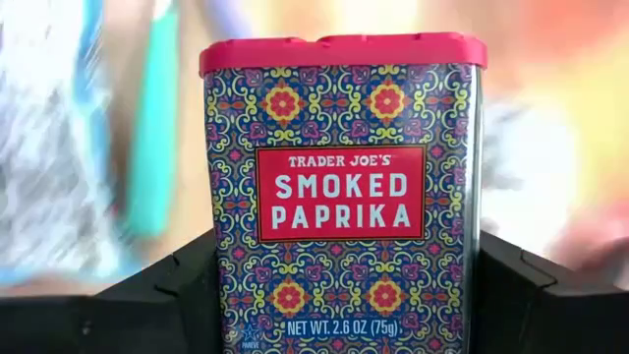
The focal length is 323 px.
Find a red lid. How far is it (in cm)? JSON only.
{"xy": [339, 49], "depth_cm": 6.7}
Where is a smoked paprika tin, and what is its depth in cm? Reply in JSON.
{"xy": [339, 197], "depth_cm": 7.1}
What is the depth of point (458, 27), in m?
0.217
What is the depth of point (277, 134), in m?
0.070
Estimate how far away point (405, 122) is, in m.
0.068
